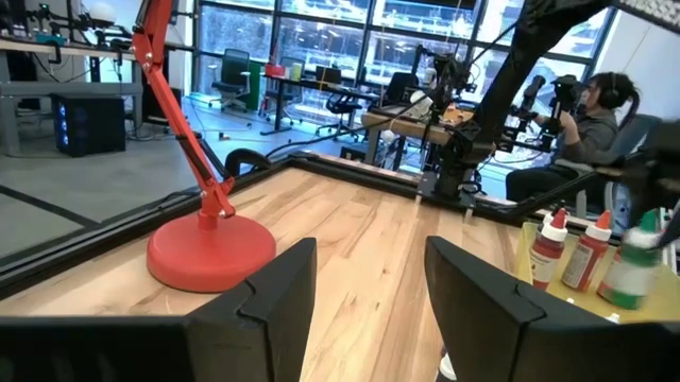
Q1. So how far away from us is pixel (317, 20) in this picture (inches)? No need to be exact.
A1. I'd say 161 in.

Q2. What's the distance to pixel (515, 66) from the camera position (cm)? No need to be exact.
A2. It's 60 cm away.

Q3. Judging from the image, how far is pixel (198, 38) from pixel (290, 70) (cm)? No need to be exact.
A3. Straight line: 154 cm.

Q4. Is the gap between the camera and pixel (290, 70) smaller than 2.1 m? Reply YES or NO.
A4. NO

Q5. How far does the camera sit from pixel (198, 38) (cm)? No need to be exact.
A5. Approximately 464 cm.

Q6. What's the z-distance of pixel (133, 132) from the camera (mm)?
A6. Roughly 3603 mm from the viewpoint.

